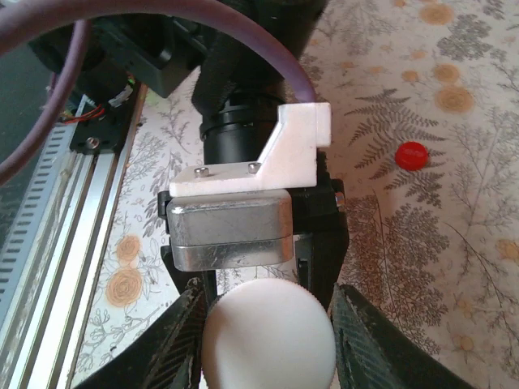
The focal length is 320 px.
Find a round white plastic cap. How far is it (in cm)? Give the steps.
Position in the image: (269, 331)
Edge pixels: (203, 333), (332, 333)
Size in the image = 332 - 203 = 129 px
Physical size ≈ 3.6 cm
Depth = focal length · physical size / size in the image = 320 · 3.6 / 129 = 8.9 cm
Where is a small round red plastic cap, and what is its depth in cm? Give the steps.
Position in the image: (411, 157)
Edge pixels: (395, 156), (428, 156)
Size in the image = 428 - 395 = 33 px
Physical size ≈ 3.1 cm
Depth = focal length · physical size / size in the image = 320 · 3.1 / 33 = 30.1 cm
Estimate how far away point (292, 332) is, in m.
0.089
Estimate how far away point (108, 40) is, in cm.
18.7
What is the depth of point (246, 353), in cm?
8.7
